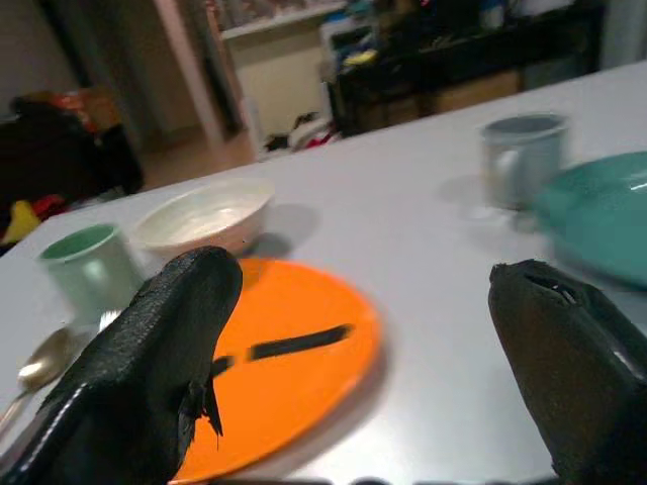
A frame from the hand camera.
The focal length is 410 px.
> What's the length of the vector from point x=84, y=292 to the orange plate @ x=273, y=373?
It's about 21.7 cm.
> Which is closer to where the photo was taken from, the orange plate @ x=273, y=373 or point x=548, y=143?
The orange plate @ x=273, y=373, by the look of it.
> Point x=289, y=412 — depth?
Around 25.7 cm.
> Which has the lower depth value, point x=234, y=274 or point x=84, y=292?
That would be point x=234, y=274.
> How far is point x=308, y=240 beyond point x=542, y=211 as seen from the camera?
Point x=308, y=240 is farther by 11.8 cm.
